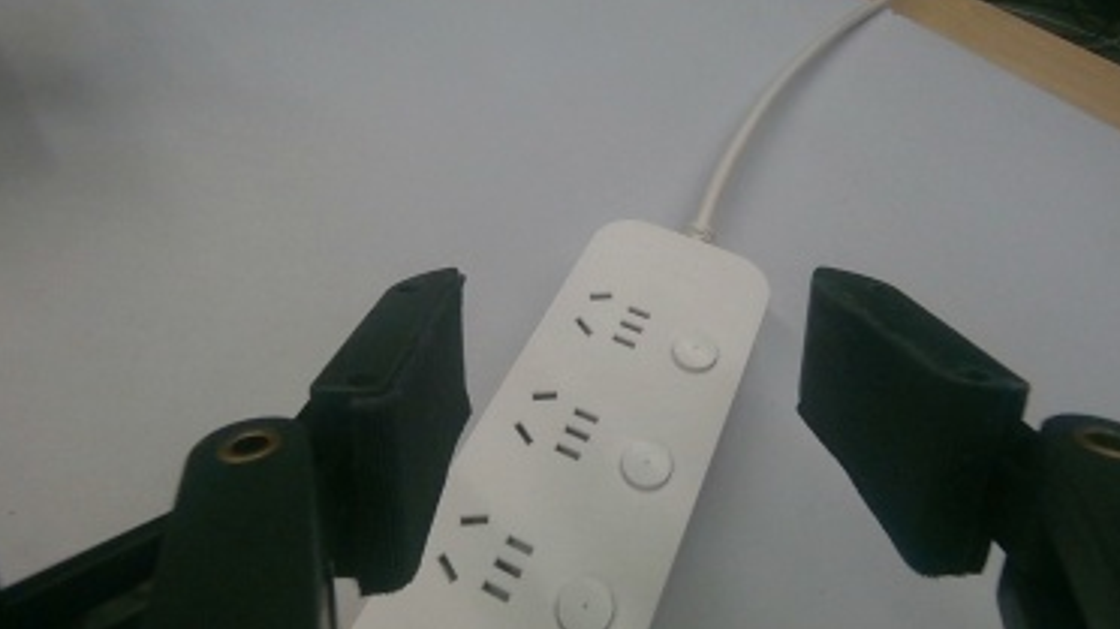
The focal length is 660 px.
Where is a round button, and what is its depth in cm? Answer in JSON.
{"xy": [585, 600], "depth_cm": 16.6}
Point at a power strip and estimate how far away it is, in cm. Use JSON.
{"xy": [585, 455], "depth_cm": 19.0}
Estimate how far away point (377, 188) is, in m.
0.298
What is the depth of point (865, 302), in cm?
8.8
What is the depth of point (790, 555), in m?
0.205
